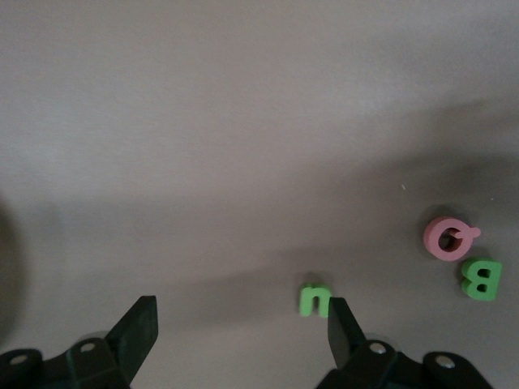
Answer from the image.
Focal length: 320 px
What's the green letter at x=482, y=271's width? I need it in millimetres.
That'd be about 25 millimetres.
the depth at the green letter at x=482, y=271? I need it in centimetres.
The green letter at x=482, y=271 sits about 24 centimetres away.
